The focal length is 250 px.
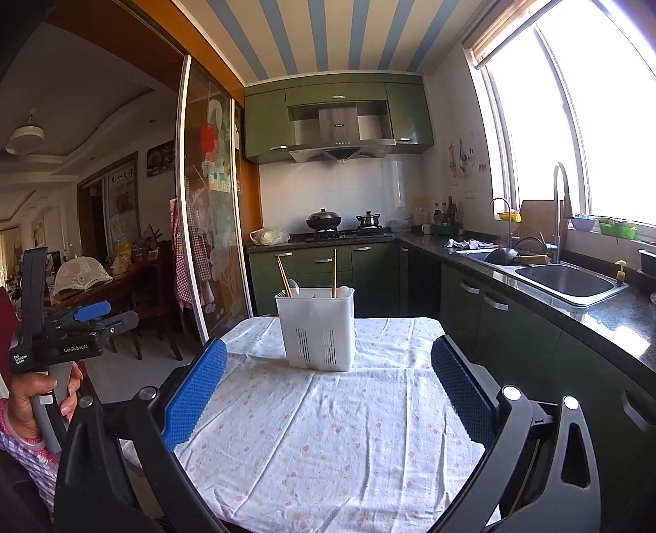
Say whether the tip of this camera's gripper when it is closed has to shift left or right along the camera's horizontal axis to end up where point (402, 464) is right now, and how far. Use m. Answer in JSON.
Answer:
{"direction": "right", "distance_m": 0.095}

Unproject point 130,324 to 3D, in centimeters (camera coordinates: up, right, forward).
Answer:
(-5.4, -19.9, 19.7)

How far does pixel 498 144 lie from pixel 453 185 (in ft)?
2.07

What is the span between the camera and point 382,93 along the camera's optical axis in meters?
1.86

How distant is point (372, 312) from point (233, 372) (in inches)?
70.66

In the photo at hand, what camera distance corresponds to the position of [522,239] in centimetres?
98.9

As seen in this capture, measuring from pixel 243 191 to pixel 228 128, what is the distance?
607 millimetres

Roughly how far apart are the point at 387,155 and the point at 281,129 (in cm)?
109.8

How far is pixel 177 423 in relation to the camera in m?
0.06

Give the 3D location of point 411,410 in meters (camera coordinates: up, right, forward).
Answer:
(-0.217, 0.134, 0.335)

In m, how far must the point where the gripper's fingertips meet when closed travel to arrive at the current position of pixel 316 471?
0.24

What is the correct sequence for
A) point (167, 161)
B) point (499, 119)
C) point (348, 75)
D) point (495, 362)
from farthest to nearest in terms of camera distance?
point (167, 161), point (348, 75), point (499, 119), point (495, 362)

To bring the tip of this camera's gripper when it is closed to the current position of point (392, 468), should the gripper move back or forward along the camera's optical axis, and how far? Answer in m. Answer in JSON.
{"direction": "forward", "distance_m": 0.106}

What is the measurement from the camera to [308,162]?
7.895 ft

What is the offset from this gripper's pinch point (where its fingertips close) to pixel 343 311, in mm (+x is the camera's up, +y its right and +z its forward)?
(-33, 29, 302)

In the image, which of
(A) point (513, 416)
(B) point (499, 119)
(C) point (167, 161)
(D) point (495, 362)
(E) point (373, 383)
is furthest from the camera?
(C) point (167, 161)

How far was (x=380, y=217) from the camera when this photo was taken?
2500mm

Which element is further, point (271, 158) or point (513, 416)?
point (271, 158)

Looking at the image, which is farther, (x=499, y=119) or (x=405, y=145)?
(x=405, y=145)

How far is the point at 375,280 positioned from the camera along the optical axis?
2.09m

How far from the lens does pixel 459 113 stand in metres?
1.48

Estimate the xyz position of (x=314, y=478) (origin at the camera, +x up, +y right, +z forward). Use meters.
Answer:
(-0.255, -0.014, 0.233)

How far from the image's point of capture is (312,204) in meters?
2.49

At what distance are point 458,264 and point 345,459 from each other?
2.943 ft

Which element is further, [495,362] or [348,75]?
[348,75]

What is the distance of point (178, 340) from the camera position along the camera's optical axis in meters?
2.08

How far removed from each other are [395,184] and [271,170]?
1281 millimetres
